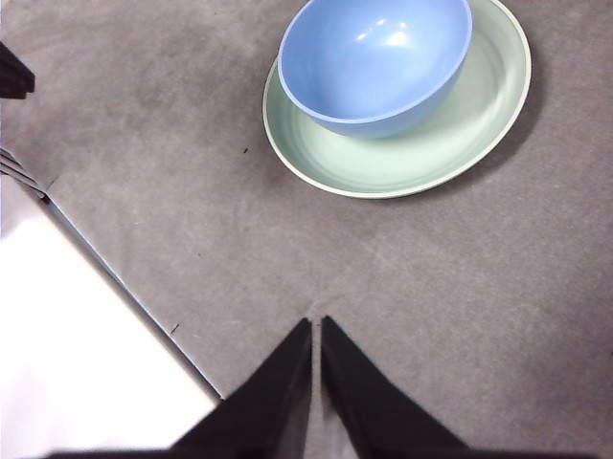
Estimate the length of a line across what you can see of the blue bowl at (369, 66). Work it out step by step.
Real size ≈ 12.7 cm
Edges: (279, 68), (459, 68)
Size in pixels = 459 - 279 = 180 px
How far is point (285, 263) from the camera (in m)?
0.325
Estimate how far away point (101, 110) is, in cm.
45.2
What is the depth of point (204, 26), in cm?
45.2
